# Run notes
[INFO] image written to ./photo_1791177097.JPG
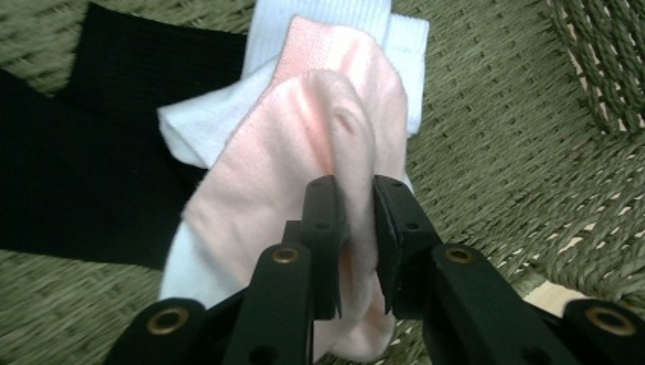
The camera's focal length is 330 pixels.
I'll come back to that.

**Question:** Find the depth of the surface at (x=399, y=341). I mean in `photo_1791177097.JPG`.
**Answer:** It's 0.153 metres away.

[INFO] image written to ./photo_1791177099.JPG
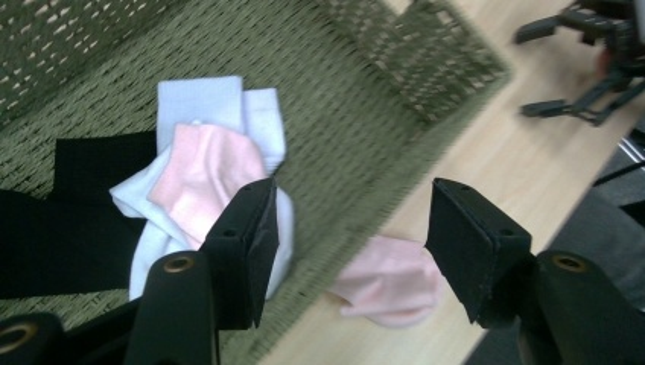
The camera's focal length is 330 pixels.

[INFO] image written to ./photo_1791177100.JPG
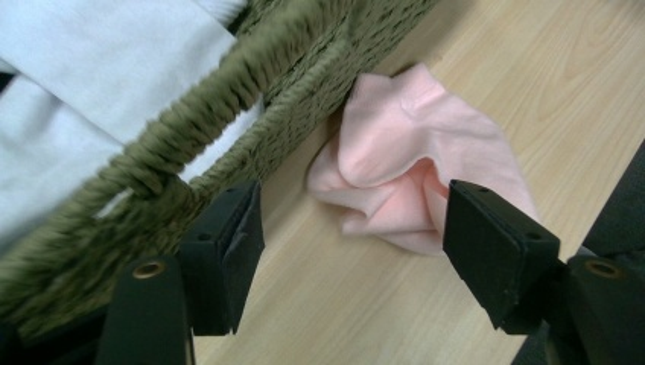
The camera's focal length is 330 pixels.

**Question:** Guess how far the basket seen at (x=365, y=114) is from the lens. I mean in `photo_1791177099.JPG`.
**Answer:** I'd estimate 0.321 metres.

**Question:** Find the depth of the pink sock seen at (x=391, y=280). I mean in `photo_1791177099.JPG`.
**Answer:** I'd say 0.310 metres.

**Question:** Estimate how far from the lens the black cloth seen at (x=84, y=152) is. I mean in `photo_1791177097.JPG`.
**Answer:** Approximately 0.142 metres.

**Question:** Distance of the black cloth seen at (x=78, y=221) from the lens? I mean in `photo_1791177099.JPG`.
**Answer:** 0.240 metres from the camera.

